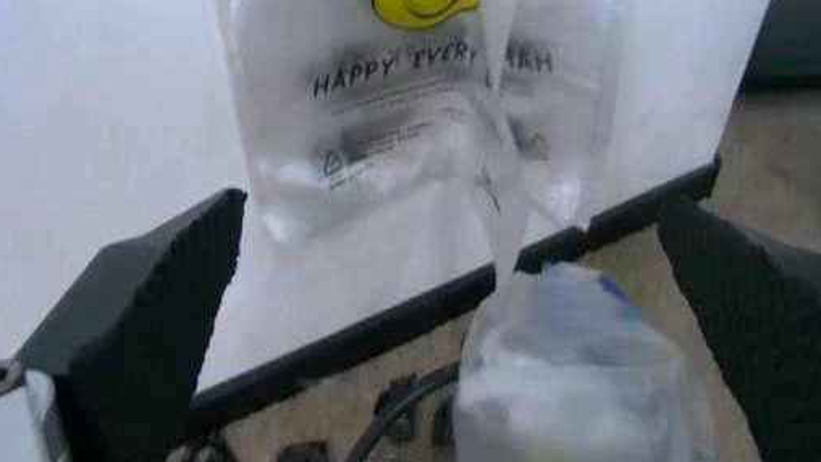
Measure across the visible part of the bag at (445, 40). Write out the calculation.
Real size ≈ 28.5 cm
Opposite edges: (222, 40), (603, 40)
Apparent size = 603 - 222 = 381 px
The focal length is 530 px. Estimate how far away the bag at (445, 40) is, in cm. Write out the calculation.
Distance = focal length * real size / apparent size = 530 * 28.5 / 381 = 39.6 cm
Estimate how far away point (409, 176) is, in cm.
52.6
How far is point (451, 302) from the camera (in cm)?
65.4
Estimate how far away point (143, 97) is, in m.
0.383
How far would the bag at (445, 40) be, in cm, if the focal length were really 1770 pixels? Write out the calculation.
Distance = focal length * real size / apparent size = 1770 * 28.5 / 381 = 132.4 cm
